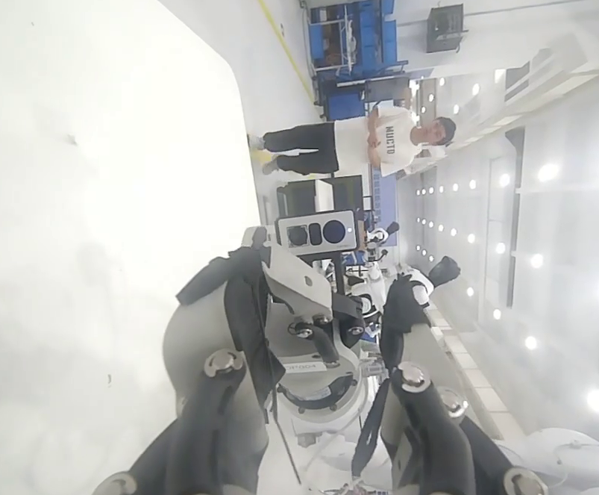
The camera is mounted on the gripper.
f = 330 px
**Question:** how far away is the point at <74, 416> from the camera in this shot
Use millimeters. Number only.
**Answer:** 265

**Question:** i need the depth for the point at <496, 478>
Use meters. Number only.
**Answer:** 0.065

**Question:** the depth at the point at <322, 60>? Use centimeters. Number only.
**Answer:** 570.8

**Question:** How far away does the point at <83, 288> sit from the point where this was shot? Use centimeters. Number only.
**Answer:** 29.8

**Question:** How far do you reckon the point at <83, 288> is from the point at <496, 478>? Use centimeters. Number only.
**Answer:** 32.5

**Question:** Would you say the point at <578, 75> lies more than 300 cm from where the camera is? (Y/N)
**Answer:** Y.

